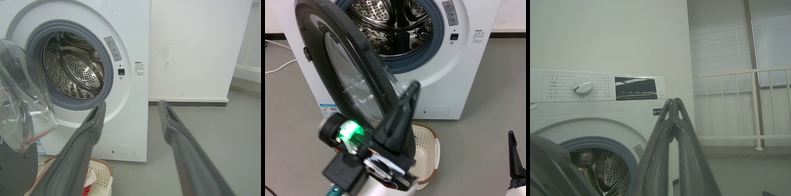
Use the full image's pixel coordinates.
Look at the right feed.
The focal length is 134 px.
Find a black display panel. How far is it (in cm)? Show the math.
Location: (635, 88)
Edge pixels: (615, 88), (655, 87)
Span in pixels = sqrt((655 - 615)**2 + (88 - 87)**2) = 40 px
True span ~ 14.5 cm
Distance from the camera = focal length * true span / span in pixels = 134 * 14.5 / 40 = 48.6 cm
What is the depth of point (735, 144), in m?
1.564
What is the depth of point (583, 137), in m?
0.402
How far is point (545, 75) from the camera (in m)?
0.367
